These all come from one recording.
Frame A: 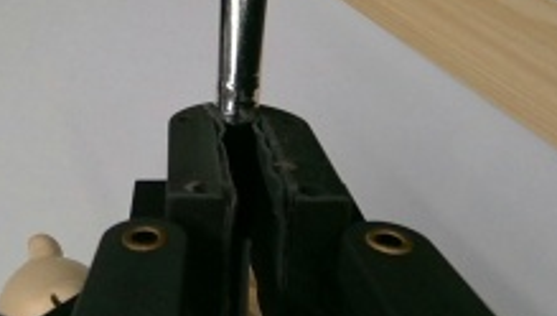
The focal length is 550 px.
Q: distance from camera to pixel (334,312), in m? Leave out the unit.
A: 0.080
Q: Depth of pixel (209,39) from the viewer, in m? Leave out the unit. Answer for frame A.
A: 0.306
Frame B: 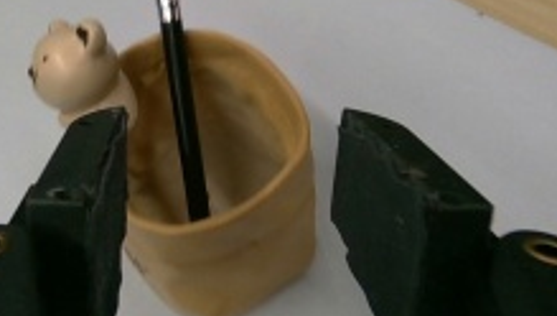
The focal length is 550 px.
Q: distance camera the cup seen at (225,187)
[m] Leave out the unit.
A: 0.224
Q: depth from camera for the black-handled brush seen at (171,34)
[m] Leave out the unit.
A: 0.168
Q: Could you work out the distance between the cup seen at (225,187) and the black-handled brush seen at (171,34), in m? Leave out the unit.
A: 0.077
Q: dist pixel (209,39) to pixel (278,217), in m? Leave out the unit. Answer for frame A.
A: 0.241
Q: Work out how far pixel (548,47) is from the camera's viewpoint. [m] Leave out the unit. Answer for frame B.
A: 0.271
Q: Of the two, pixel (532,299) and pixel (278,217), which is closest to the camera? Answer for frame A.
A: pixel (278,217)
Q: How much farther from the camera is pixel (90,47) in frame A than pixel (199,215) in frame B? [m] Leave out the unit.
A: 0.130
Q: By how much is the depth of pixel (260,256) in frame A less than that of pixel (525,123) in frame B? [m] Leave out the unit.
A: 0.160
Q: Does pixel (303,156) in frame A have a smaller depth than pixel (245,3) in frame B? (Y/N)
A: Y
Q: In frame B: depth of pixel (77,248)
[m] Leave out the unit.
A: 0.070
